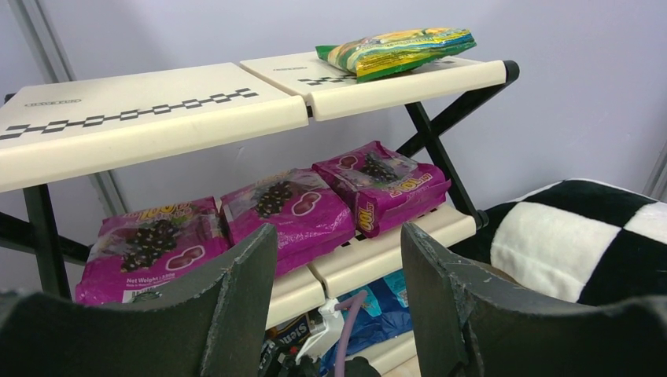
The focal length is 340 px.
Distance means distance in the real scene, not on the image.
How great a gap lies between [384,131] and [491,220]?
10.17 inches

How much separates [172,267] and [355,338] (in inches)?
11.60

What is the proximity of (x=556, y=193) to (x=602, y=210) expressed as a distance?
0.08 meters

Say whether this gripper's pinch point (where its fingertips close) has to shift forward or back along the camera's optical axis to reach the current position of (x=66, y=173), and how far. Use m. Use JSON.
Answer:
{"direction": "forward", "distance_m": 0.054}

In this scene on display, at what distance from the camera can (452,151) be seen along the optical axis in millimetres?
698

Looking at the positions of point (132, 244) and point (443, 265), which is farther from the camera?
point (132, 244)

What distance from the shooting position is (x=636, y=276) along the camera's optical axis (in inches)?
17.80

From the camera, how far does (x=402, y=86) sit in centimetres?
30.1

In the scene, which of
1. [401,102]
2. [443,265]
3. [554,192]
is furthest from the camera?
[554,192]

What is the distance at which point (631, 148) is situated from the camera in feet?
2.46

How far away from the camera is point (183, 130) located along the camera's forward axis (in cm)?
22.9

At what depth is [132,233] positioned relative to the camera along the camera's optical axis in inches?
14.44

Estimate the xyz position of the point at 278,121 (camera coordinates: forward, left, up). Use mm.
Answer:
(256, 46, 51)

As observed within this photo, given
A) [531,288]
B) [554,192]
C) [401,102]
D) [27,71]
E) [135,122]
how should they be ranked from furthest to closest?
[554,192], [531,288], [27,71], [401,102], [135,122]

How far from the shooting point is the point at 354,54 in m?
0.33

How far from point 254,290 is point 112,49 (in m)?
0.55

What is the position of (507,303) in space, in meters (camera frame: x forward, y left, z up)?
(0.064, -0.032, -0.022)

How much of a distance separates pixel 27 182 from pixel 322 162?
0.34 m

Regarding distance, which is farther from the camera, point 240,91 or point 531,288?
point 531,288

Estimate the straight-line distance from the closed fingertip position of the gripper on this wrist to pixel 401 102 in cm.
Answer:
18.9

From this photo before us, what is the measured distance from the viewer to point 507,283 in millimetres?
82

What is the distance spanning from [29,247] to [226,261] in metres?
0.32

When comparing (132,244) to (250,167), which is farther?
(250,167)

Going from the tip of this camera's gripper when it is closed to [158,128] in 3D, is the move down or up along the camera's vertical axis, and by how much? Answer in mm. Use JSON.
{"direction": "up", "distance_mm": 59}

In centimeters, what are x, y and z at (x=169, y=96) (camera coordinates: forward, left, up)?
(31.2, 15.7, 8.5)

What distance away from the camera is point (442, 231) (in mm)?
438

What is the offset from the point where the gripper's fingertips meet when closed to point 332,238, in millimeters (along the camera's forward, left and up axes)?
(221, 7, -35)
